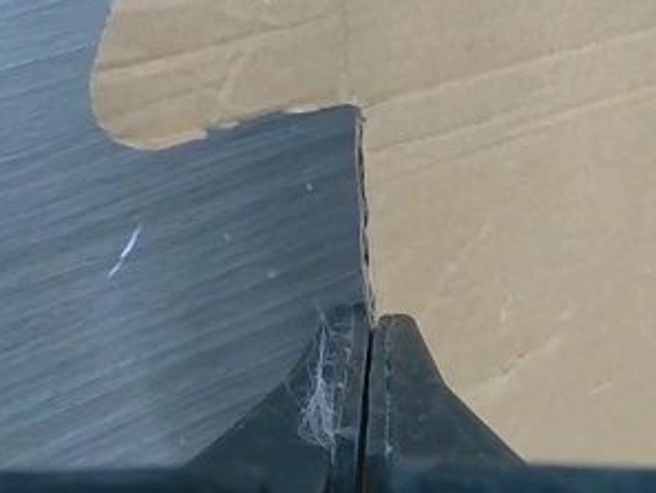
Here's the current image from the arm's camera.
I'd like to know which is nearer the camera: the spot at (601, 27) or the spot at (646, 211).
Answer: The spot at (601, 27)
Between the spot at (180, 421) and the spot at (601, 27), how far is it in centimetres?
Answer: About 23.0 cm
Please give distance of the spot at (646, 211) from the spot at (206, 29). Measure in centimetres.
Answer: About 14.0 cm
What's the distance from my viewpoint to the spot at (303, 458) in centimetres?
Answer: About 8.5 cm
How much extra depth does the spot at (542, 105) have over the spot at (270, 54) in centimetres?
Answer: About 4.5 cm
